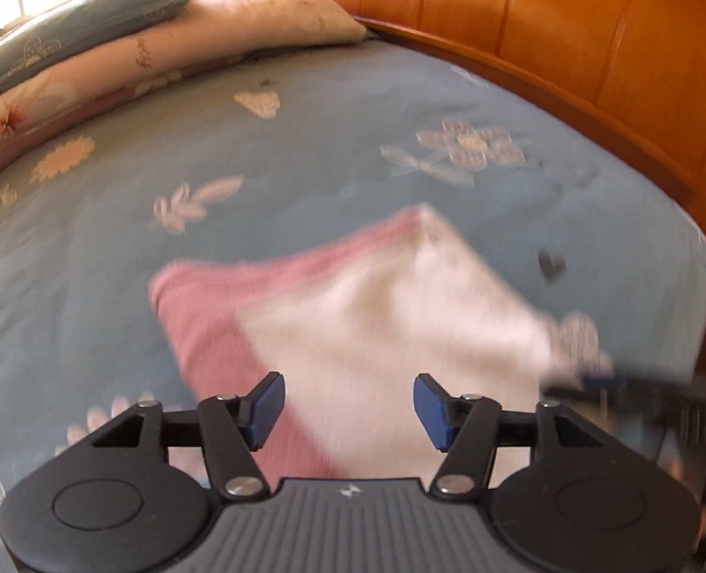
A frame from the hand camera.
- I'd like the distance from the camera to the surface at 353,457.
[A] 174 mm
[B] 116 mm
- [A]
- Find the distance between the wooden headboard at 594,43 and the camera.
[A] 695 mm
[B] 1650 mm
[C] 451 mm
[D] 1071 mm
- [C]
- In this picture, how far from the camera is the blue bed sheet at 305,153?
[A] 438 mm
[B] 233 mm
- [A]
